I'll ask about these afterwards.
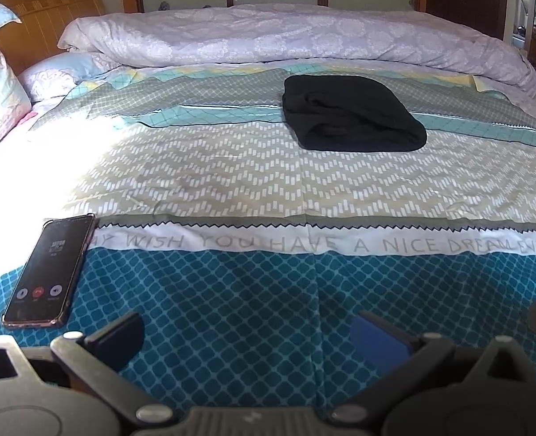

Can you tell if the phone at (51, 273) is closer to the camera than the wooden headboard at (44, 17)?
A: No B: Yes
B
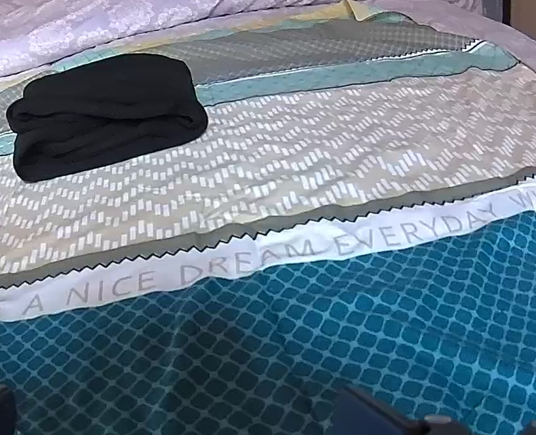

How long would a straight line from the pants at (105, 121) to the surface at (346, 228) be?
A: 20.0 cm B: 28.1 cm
B
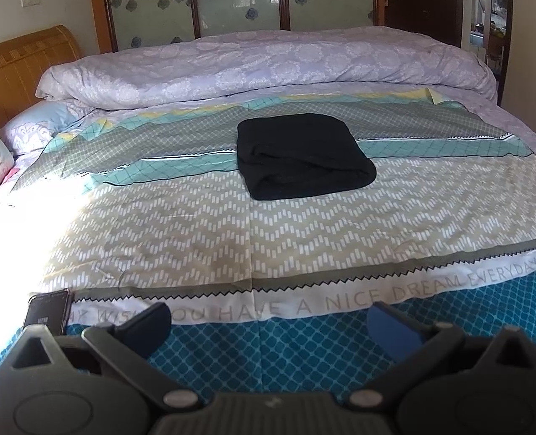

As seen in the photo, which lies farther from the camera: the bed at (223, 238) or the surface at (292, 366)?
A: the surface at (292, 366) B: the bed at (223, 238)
B
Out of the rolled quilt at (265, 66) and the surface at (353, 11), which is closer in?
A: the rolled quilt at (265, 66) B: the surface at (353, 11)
A
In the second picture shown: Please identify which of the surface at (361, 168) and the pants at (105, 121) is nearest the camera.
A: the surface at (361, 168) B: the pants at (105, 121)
A
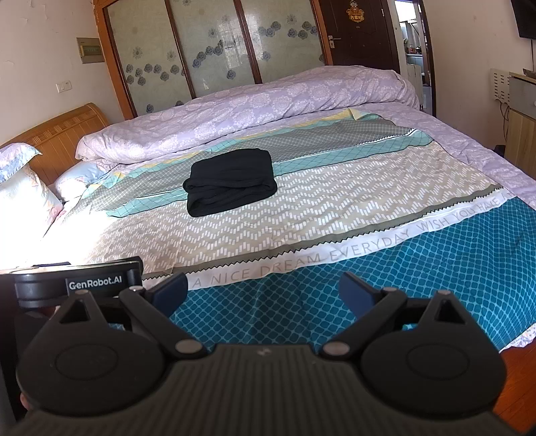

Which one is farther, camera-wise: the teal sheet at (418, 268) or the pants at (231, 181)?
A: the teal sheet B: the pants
B
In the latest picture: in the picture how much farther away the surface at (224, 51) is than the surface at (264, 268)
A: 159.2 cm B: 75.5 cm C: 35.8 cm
A
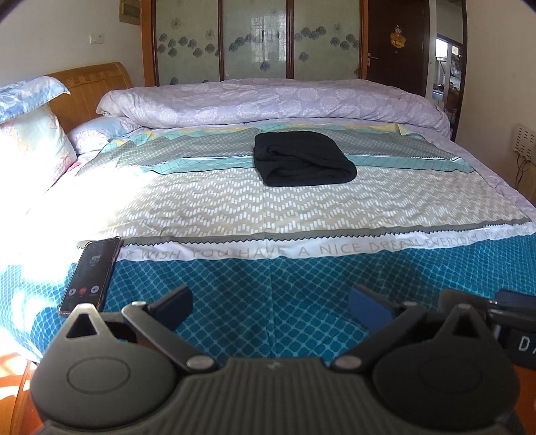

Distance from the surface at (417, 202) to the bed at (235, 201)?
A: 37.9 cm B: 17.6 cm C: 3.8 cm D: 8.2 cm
A
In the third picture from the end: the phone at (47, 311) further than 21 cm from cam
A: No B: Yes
B
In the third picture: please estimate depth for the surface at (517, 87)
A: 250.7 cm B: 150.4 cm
B
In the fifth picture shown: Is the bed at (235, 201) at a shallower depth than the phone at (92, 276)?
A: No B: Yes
A
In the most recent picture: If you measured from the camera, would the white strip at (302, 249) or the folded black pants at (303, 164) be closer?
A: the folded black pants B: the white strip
B
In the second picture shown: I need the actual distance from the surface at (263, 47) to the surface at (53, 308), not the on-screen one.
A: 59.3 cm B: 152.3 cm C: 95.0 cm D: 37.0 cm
A
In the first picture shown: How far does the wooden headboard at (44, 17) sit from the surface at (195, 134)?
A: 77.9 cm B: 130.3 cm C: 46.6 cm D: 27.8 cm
B
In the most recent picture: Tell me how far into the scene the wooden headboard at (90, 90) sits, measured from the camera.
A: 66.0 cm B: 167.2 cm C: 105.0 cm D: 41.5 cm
C
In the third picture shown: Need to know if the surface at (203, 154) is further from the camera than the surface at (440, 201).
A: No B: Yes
B
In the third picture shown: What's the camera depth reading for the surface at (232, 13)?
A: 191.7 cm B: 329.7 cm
A
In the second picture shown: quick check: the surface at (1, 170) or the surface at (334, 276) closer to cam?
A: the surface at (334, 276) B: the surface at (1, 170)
A
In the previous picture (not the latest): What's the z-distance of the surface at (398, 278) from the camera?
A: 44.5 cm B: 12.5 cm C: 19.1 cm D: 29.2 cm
D
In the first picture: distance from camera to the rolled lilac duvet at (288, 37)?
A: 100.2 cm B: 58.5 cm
A
